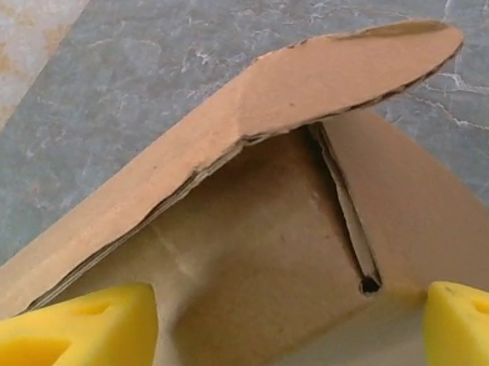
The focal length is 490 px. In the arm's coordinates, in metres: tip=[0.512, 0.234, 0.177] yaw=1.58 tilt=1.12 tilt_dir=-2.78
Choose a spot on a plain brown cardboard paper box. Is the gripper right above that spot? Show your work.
Plain brown cardboard paper box: at (289, 226)
Where the gripper would land: (289, 305)
Error right in the picture ~ 0.004 m
Error up in the picture ~ 0.013 m
Picture right, in the arm's axes = (cos(yaw), sin(yaw)) = (cos(1.58), sin(1.58)) = (-0.009, 1.000)
Picture up, in the arm's axes = (-sin(yaw), cos(yaw)) = (-1.000, -0.009)
Move = error right * picture right + error up * picture up = 0.004 * (-0.009, 1.000) + 0.013 * (-1.000, -0.009) = (-0.013, 0.004) m
Goal = tip + move = (0.512, 0.234) + (-0.013, 0.004) = (0.499, 0.238) m
Distance to move = sqrt((-0.013)**2 + 0.004**2) = 0.014 m
Lined up (within 0.02 m)? 0.014 < 0.02, so yes
